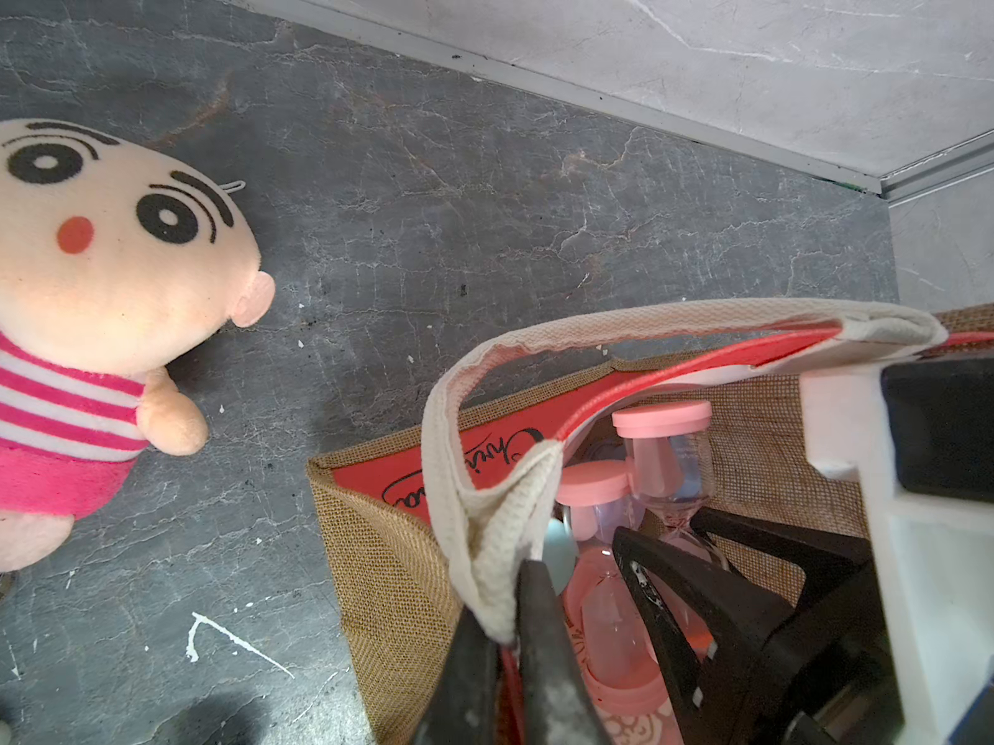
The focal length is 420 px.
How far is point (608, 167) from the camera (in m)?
0.39
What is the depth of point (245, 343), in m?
0.27
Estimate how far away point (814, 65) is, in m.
0.39
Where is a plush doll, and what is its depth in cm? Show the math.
Position in the image: (64, 324)
Edges: (95, 130), (95, 510)
Size in the image = 510 - 130 = 380 px
True size ≈ 16.5 cm
Depth = focal length × true size / size in the image = 420 × 16.5 / 380 = 18.2 cm
